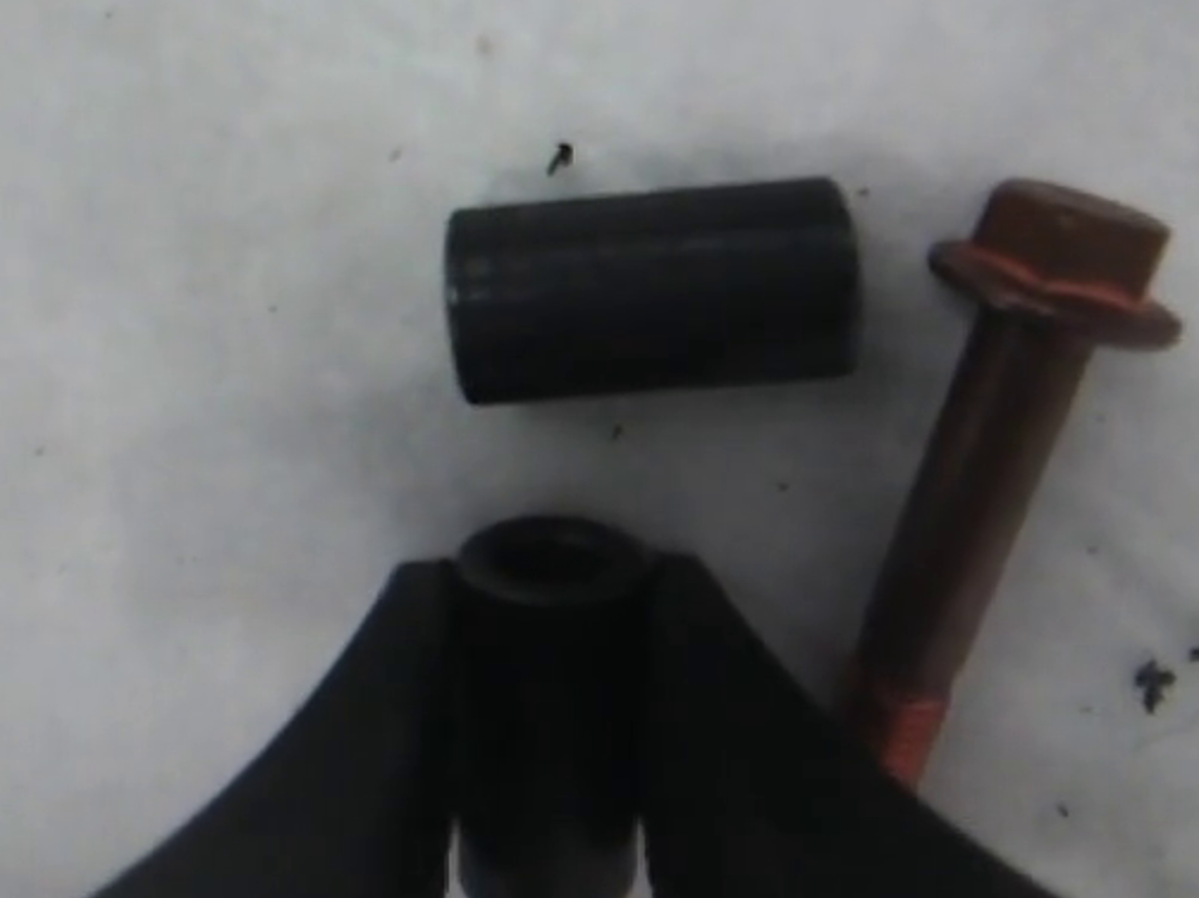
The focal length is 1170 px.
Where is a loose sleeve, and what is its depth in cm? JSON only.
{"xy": [653, 290], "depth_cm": 9.9}
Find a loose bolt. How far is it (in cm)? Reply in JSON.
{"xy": [1001, 459], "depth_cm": 10.4}
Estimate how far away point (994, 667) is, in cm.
12.2
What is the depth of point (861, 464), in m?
0.12
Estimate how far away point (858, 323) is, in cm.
10.0
